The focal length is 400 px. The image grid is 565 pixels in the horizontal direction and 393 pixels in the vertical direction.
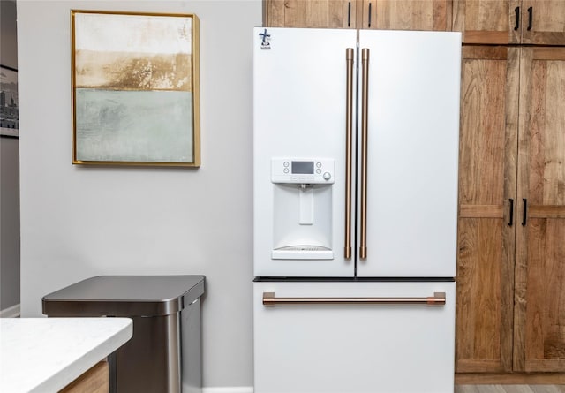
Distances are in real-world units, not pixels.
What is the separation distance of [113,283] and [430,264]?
4.60 feet

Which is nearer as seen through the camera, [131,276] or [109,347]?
[109,347]

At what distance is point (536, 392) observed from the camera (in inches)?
81.9

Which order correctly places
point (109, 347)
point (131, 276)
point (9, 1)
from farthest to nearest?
point (9, 1) → point (131, 276) → point (109, 347)

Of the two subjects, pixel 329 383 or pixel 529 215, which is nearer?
pixel 329 383

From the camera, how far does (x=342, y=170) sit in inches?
64.6

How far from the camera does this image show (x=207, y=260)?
2.00 metres

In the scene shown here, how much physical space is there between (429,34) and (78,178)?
5.71 feet

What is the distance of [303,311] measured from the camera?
5.38 ft

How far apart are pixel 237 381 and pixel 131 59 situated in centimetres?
168

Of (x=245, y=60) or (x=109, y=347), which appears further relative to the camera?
(x=245, y=60)

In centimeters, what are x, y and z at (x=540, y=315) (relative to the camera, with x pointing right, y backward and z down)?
(137, -211, 63)

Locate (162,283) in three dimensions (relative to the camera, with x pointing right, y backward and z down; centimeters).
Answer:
(-55, -182, 40)

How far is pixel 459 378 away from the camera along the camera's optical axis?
2131 millimetres

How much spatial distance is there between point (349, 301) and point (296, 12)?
1.41 meters

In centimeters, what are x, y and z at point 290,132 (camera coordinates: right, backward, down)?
(3, -163, -26)

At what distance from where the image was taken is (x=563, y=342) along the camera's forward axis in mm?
2117

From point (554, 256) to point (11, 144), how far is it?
388cm

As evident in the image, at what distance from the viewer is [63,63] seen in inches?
76.7

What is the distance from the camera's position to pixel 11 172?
3.28m

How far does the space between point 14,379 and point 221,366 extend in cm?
159

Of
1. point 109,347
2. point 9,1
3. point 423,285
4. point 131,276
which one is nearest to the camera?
point 109,347

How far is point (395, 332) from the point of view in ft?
5.39
